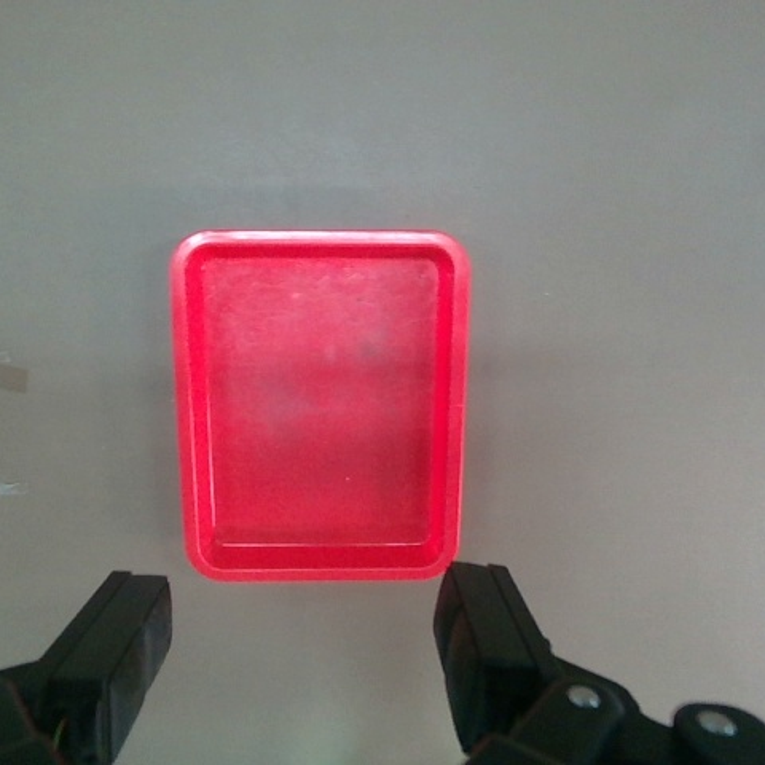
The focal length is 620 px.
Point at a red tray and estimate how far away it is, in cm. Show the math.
Pixel: (321, 341)
Edge pixels: (320, 233), (320, 579)
Size in the image = 579 - 233 = 346 px
True size: about 32.9 cm
Depth = focal length * true size / size in the image = 620 * 32.9 / 346 = 59.0 cm
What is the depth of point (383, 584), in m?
0.636
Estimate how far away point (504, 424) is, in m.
0.604
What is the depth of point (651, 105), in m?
0.547
